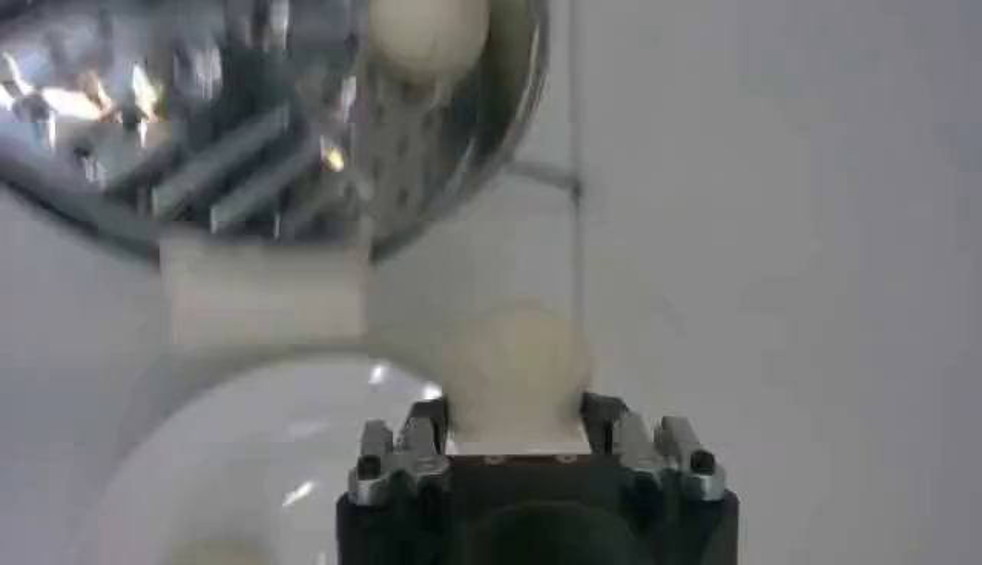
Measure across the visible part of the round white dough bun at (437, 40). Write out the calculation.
Real size ≈ 7.0 cm
Endpoints: (370, 40), (485, 40)
Apparent size = 485 − 370 = 115 px
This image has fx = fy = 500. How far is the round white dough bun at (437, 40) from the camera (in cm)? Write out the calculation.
Depth = focal length × real size / apparent size = 500 × 7.0 / 115 = 30.4 cm
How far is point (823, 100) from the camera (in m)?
0.795
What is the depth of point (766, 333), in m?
0.670
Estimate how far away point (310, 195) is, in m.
0.275
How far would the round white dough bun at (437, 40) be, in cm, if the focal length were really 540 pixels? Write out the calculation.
Depth = focal length × real size / apparent size = 540 × 7.0 / 115 = 32.9 cm
